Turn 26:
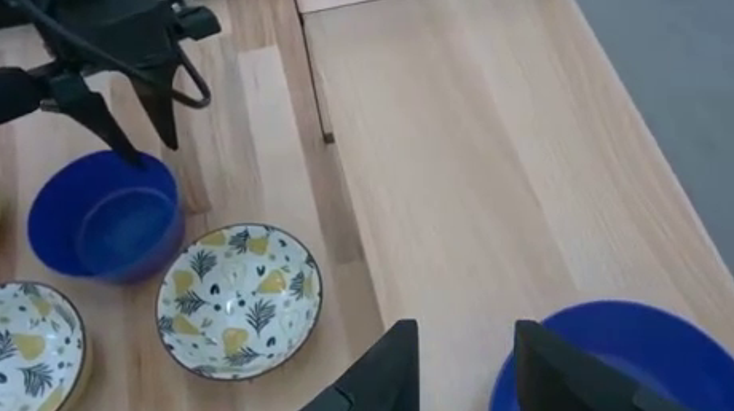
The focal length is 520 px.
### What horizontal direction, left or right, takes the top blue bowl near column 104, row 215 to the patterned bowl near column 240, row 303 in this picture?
right

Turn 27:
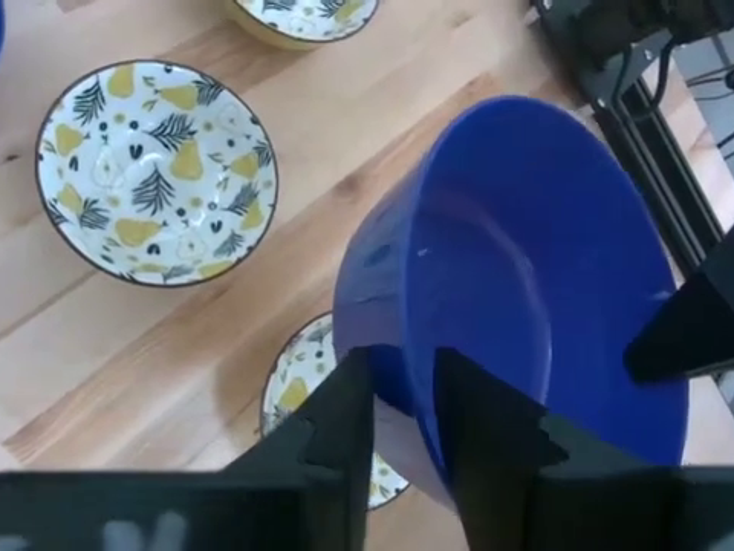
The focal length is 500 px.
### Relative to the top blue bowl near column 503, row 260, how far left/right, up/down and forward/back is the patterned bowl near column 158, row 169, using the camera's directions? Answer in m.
left: 0.170, then up: 0.060, then forward: 0.130

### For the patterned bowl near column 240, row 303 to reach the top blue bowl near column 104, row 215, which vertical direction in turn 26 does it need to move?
up

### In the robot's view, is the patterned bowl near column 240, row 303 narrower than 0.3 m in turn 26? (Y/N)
Y

